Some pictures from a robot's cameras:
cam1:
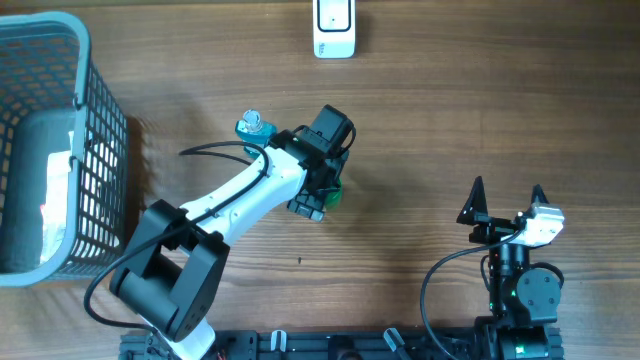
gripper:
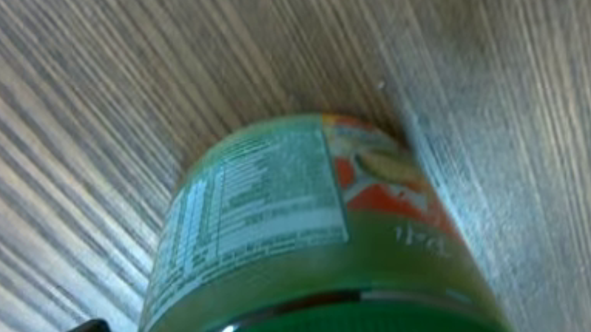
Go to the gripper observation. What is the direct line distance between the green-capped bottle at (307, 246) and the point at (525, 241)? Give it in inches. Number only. 3.8
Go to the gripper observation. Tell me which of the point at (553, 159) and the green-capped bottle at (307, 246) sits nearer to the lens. green-capped bottle at (307, 246)
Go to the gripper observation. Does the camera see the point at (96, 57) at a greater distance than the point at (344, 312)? yes
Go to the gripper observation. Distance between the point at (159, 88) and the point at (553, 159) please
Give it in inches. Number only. 4.0
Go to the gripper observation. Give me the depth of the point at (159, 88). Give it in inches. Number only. 4.4
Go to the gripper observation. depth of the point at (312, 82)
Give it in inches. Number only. 4.5
